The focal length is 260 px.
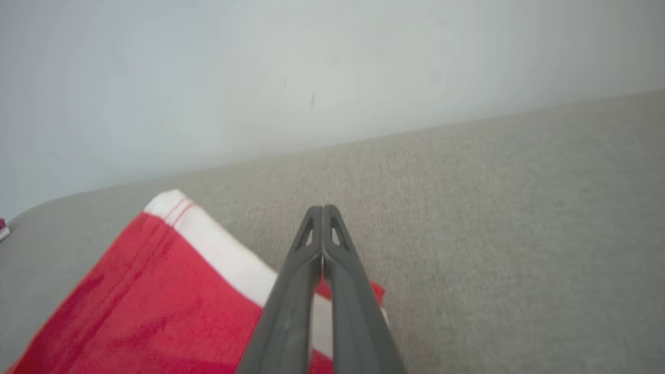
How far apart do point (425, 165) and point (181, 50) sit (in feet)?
1.226

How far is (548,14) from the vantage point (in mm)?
281

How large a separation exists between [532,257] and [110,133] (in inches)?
25.17

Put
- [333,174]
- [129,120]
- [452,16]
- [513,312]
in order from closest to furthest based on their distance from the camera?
1. [513,312]
2. [333,174]
3. [452,16]
4. [129,120]

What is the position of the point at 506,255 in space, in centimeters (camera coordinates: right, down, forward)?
(9.4, 2.7, 13.7)

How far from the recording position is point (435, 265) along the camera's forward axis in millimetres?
144

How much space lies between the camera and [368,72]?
34.9cm

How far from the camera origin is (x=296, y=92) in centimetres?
37.8

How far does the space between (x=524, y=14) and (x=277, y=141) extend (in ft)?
1.233

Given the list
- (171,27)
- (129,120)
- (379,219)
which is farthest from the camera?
(129,120)

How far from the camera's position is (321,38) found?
0.326 metres

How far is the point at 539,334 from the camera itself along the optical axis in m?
0.109

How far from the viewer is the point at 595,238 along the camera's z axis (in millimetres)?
129

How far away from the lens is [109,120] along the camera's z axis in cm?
44.0

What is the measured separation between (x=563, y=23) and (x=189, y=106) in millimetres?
528

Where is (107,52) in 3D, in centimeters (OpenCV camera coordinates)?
(-33.6, -23.1, 35.8)

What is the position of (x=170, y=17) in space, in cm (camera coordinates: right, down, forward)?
(-21.6, -25.0, 32.2)

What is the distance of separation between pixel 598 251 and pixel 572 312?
0.040 metres

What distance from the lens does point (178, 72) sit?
372 mm

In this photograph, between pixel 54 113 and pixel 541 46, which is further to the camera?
pixel 54 113

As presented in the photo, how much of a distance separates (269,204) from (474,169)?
0.171 meters

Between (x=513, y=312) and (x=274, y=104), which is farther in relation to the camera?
(x=274, y=104)

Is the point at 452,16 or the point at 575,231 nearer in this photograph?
the point at 575,231
